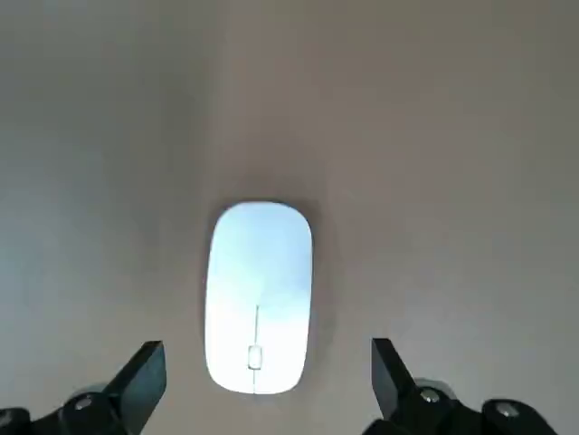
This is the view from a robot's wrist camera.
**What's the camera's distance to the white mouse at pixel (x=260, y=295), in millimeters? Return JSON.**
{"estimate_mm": 198}

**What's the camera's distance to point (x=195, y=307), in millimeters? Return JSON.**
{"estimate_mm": 209}

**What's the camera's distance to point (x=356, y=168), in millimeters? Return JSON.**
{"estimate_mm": 208}

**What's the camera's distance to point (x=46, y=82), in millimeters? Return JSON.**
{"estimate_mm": 205}

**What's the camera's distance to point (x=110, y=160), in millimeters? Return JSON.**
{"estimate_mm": 206}

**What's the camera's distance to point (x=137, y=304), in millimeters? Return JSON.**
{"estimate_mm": 208}

